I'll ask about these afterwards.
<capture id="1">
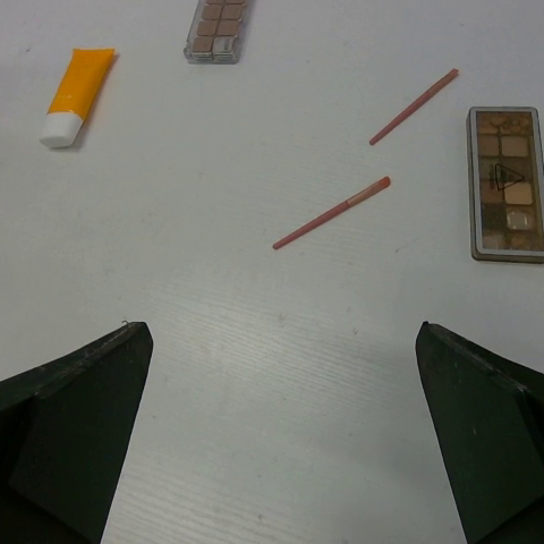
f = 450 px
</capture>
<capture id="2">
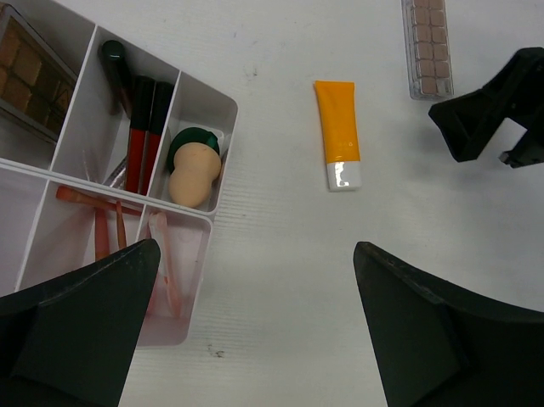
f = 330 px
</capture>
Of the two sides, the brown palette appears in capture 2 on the left.
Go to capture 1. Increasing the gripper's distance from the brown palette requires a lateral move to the left.
